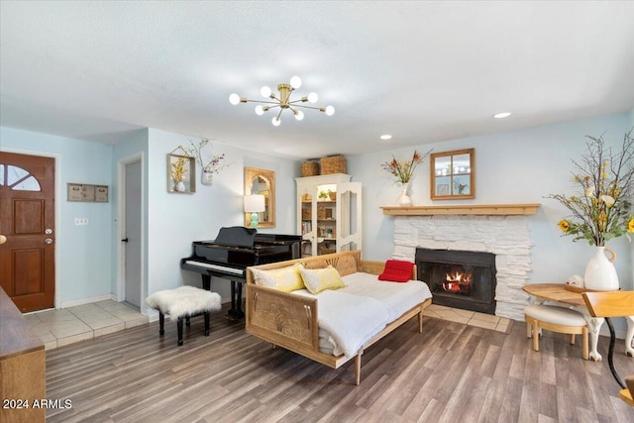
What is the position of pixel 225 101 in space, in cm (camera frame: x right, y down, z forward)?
(-86, -103, 279)

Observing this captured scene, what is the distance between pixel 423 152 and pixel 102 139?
15.1 ft

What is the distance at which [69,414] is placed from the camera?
6.52 ft

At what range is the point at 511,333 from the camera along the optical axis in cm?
335

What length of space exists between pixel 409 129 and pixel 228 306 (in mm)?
3477

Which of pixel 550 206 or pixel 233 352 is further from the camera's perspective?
pixel 550 206

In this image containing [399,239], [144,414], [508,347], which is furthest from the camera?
[399,239]

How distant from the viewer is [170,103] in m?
2.83

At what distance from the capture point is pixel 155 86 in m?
2.46

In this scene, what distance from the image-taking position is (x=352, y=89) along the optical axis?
2.53 metres

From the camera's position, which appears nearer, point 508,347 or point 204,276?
point 508,347

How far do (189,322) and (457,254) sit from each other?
365cm

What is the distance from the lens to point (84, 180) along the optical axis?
425 cm

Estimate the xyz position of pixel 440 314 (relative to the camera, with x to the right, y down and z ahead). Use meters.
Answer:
(1.65, 1.38, 4.00)

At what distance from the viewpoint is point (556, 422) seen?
189 centimetres

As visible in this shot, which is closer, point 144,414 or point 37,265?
point 144,414

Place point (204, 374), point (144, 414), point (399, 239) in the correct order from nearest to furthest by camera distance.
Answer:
point (144, 414)
point (204, 374)
point (399, 239)

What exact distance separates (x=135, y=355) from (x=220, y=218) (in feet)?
6.81

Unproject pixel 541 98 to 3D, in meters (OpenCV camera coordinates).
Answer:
(2.08, -1.04, 2.76)

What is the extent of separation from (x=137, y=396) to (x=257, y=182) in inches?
140

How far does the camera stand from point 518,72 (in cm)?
224

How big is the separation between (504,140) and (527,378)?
9.34 feet

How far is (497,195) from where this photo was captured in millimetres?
3990
